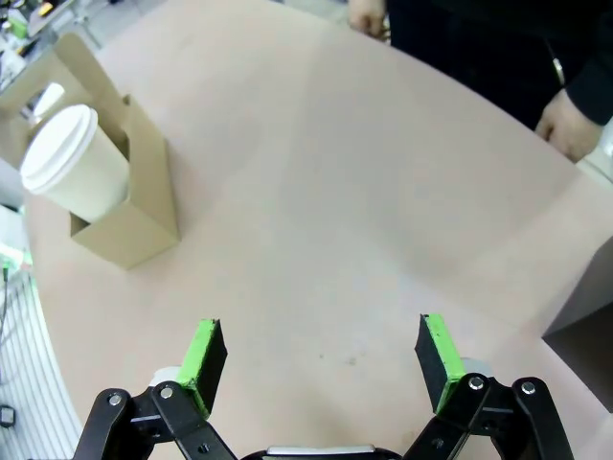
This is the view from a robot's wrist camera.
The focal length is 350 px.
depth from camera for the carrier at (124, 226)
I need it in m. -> 0.310
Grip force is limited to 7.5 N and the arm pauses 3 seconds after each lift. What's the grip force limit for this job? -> 7.5 N
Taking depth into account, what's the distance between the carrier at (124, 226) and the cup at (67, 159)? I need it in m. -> 0.093
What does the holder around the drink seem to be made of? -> It seems to be made of brown cardboard.
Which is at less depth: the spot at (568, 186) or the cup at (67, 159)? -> cup at (67, 159)
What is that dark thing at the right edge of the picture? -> It looks like a dark, box-shaped object, only partly in view.
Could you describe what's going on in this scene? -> A two-fingered gripper with green-edged tips reaches over a pale table. A white-lidded paper cup sits in a cardboard carrier on the left, and a dark boxy object is at the right edge. Someone in dark clothes is at the far side of the table, with their hands in view.
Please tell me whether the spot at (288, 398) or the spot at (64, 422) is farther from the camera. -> spot at (64, 422)
